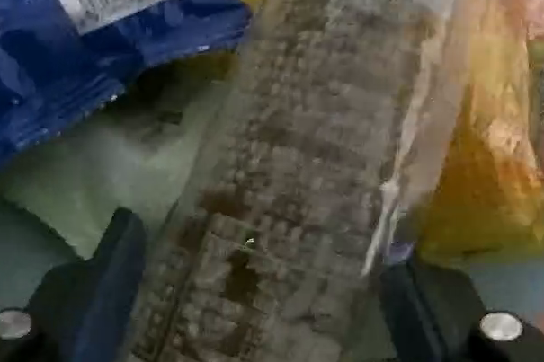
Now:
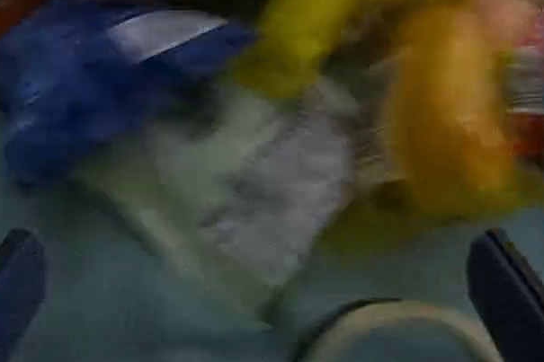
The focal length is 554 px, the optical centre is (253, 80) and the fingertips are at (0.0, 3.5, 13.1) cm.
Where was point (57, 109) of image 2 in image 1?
out of view
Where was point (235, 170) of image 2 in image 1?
[202, 183]
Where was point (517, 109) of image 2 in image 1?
out of view
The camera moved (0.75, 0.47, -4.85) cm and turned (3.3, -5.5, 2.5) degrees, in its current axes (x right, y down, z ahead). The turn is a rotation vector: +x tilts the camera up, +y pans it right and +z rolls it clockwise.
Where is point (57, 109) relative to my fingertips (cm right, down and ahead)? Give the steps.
Match in image 1: out of view, so can't triangulate
Depth: about 15.9 cm
Right of the camera: about -5.9 cm
Down from the camera: about 0.9 cm
From the fingertips = (right, down, depth) - fingertips = (-5.9, 0.9, 15.9) - (0.0, 3.5, 13.1) = (-5.9, -2.6, 2.8) cm
Would the fingertips close on that exact spot? no
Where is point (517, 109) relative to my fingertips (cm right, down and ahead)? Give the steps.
Match in image 1: out of view, so can't triangulate
Depth: about 18.5 cm
Right of the camera: about 9.6 cm
Down from the camera: about 1.0 cm
From the fingertips = (right, down, depth) - fingertips = (9.6, 1.0, 18.5) - (0.0, 3.5, 13.1) = (9.6, -2.5, 5.4) cm
Would the fingertips close on that exact spot? no
